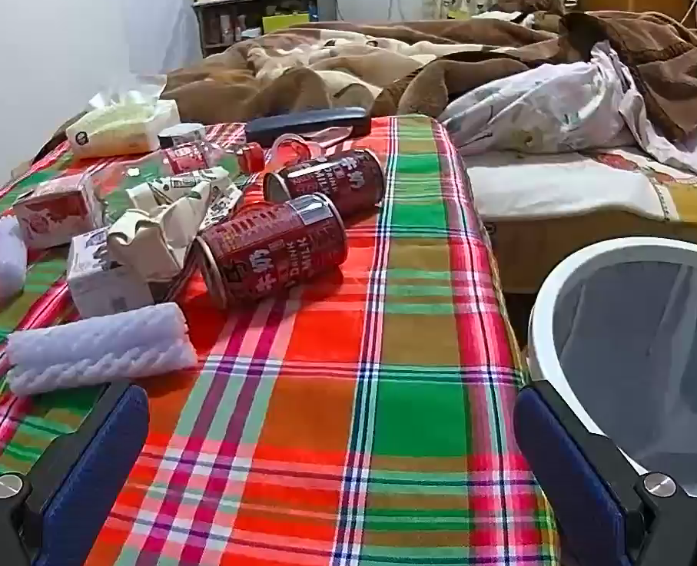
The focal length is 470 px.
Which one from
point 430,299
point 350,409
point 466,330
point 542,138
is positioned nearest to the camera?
point 350,409

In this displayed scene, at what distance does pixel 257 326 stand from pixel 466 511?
0.156 metres

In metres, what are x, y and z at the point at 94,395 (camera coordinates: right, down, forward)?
(-0.135, 0.062, 0.223)

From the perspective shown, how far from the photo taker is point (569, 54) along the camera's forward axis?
860 mm

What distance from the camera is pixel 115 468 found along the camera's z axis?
0.085 metres

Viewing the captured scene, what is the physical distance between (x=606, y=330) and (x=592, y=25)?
0.844 m

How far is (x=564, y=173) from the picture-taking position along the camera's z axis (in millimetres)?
681

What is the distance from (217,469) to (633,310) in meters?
0.310

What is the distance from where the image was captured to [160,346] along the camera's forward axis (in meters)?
0.228

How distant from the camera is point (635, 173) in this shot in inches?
26.19

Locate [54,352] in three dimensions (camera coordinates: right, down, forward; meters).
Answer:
(-0.155, 0.039, 0.214)

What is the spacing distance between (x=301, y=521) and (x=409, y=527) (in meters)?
0.042

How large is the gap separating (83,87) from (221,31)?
1064mm

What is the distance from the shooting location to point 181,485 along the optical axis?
18.3 centimetres

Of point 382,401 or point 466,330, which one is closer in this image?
point 382,401

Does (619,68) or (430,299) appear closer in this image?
(430,299)

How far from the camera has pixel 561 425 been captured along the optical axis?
0.089 m

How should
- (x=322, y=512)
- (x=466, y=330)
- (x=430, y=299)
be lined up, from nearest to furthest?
(x=322, y=512) → (x=466, y=330) → (x=430, y=299)

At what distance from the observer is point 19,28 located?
1.077 metres

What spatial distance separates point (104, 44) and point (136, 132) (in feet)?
4.662

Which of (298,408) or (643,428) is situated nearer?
(298,408)

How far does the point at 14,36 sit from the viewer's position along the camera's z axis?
3.487ft

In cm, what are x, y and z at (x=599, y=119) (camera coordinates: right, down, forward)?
(46.1, -28.9, 73.7)
